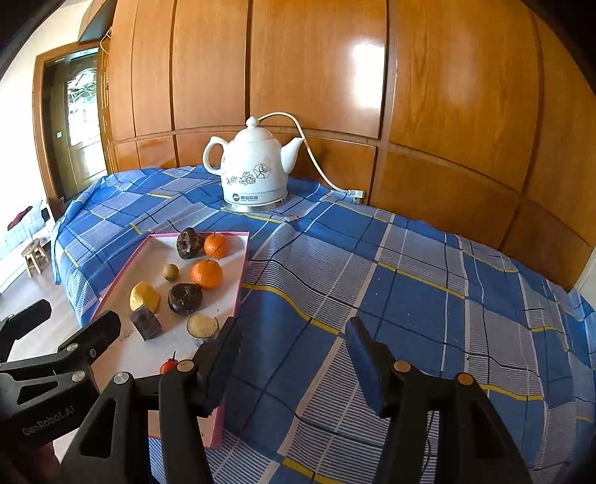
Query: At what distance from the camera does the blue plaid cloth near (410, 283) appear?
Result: 12.6 in
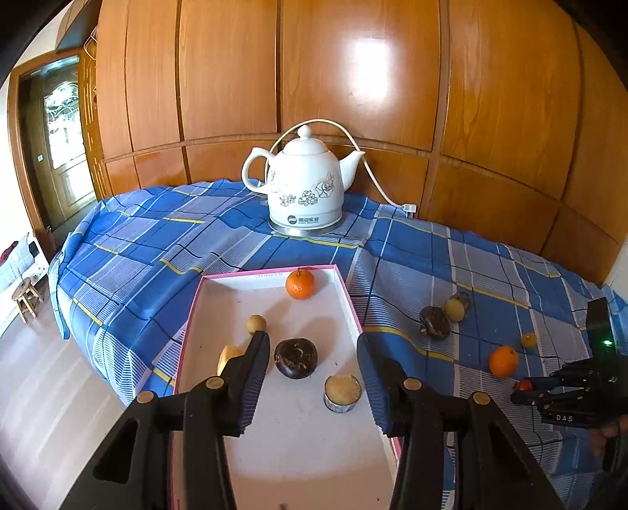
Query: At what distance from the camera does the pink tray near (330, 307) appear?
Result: 12.0 in
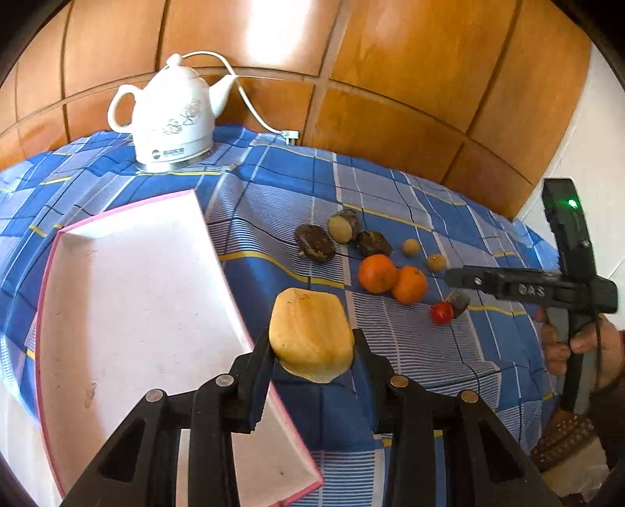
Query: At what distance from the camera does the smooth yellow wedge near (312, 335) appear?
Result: 3.9 in
